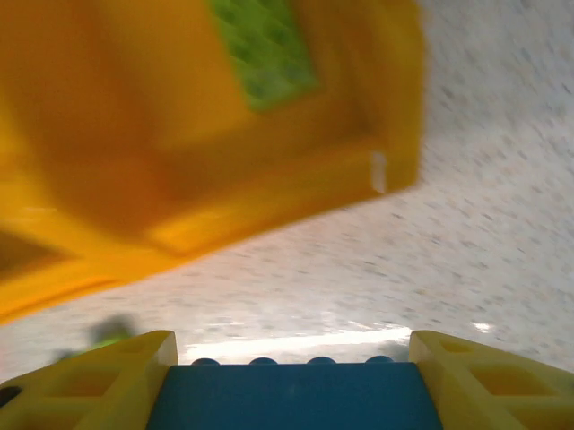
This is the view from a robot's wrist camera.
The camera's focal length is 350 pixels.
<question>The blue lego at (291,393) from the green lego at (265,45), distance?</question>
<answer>13.1 cm</answer>
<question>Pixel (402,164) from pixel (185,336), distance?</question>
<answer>15.4 cm</answer>
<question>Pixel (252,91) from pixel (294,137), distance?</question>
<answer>2.8 cm</answer>
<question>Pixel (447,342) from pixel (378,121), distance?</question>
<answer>10.5 cm</answer>
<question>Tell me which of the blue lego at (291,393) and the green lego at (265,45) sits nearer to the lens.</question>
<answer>The blue lego</answer>
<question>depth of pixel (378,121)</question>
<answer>15.7 cm</answer>
